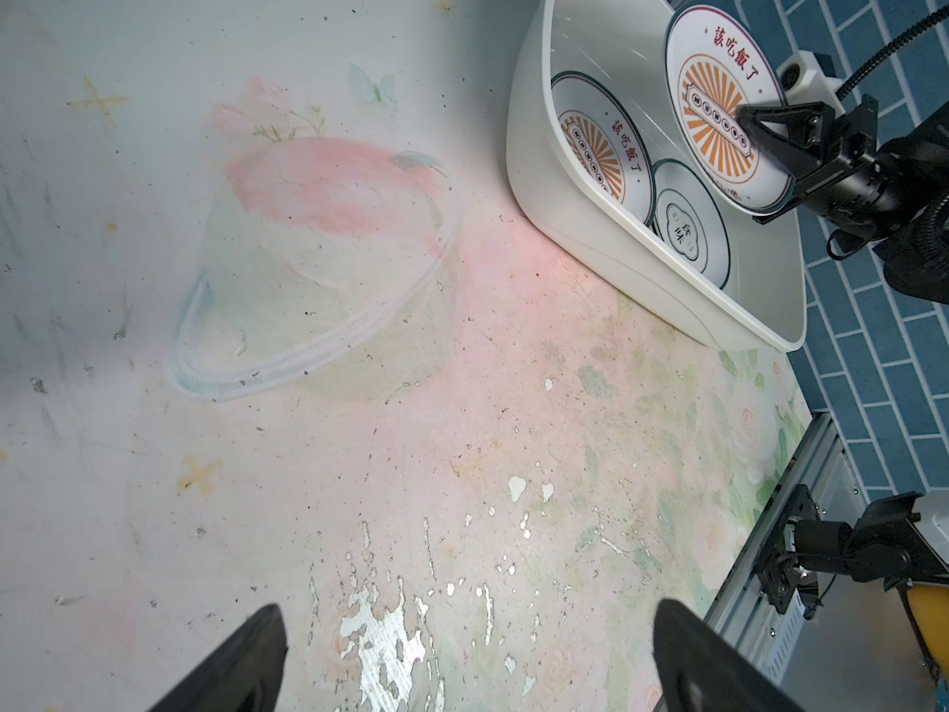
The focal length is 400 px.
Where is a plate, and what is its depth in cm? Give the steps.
Pixel: (603, 137)
Opposite edges: (559, 74), (652, 209)
Size in pixels = sqrt((652 - 559)^2 + (209 - 74)^2) = 164 px
True size ≈ 17.1 cm
Distance from the camera = focal length * true size / size in pixels = 400 * 17.1 / 164 = 41.7 cm
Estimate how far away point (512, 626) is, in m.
0.32
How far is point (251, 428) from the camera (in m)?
0.25
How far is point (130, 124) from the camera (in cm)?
24.2
